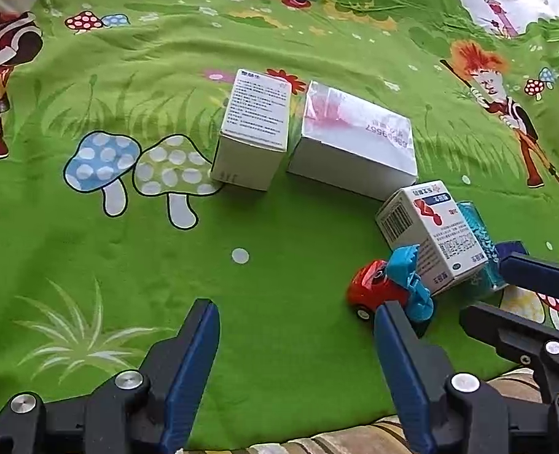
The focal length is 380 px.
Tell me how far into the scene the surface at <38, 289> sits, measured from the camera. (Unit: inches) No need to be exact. 6 inches.
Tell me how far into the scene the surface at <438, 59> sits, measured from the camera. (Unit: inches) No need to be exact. 17 inches.
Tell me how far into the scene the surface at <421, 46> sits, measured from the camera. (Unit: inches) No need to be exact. 17 inches.
